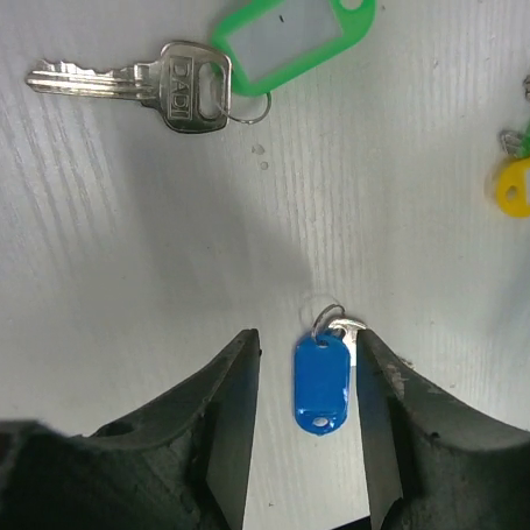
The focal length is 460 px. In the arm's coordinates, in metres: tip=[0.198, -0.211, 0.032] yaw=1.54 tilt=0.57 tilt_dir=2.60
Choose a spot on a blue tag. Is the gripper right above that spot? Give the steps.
Blue tag: pixel (322, 360)
Where the gripper would land: (287, 308)
Offset right in the picture ≈ 0.012 m
Offset up in the picture ≈ -0.022 m
Picture right, in the arm's axes = (cos(yaw), sin(yaw)) = (cos(1.54), sin(1.54)) = (0.031, 1.000)
Picture up, in the arm's axes = (-sin(yaw), cos(yaw)) = (-1.000, 0.031)
Move = offset right × picture right + offset up × picture up = 0.012 × (0.031, 1.000) + (-0.022) × (-1.000, 0.031) = (0.022, 0.011) m
New position = tip + move = (0.198, -0.211) + (0.022, 0.011) = (0.220, -0.200) m
Distance to move = √(0.022² + 0.011²) = 0.025 m
Lined up (within 0.02 m)? 0.025 ≥ 0.02, so no
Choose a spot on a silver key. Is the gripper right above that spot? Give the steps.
Silver key: pixel (163, 84)
Where the gripper would land: (287, 308)
Offset right in the picture ≈ -0.035 m
Offset up in the picture ≈ 0.077 m
Picture right, in the arm's axes = (cos(yaw), sin(yaw)) = (cos(1.54), sin(1.54)) = (0.031, 1.000)
Picture up, in the arm's axes = (-sin(yaw), cos(yaw)) = (-1.000, 0.031)
Move = offset right × picture right + offset up × picture up = -0.035 × (0.031, 1.000) + 0.077 × (-1.000, 0.031) = (-0.078, -0.033) m
New position = tip + move = (0.198, -0.211) + (-0.078, -0.033) = (0.120, -0.244) m
Distance to move = √((-0.078)² + (-0.033)²) = 0.085 m
Lined up (within 0.02 m)? 0.085 ≥ 0.02, so no
